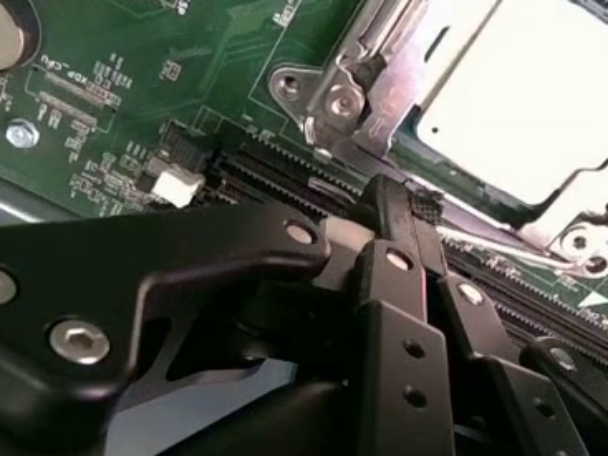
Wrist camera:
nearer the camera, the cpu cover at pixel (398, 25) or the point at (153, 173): the cpu cover at pixel (398, 25)
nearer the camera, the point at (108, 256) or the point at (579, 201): the point at (108, 256)
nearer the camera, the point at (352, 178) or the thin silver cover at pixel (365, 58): the thin silver cover at pixel (365, 58)
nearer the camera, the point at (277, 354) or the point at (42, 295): the point at (42, 295)
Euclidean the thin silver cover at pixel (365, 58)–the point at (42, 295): 0.093 meters
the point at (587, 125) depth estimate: 0.146 meters
